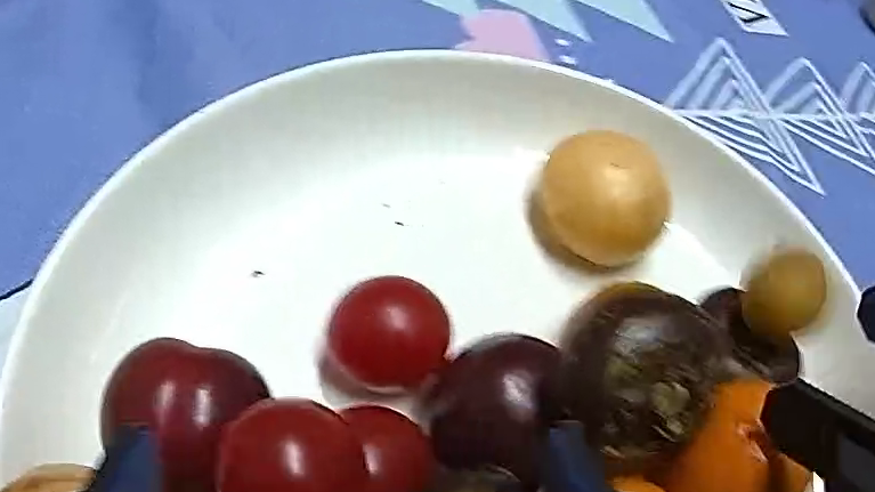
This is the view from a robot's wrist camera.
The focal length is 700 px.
(1) How much distance separates the camera from the red tomato at x=390, y=330?
Solution: I'd say 170 mm.
(2) Please check if the red tomato at x=390, y=330's width goes beyond 14 mm.
Solution: yes
(3) Let me know the depth of the white plate.
Solution: I'd estimate 224 mm.
(4) Taking depth into account, what's the distance between the red tomato at x=390, y=330 and the white plate at x=333, y=175?
Solution: It's about 71 mm.
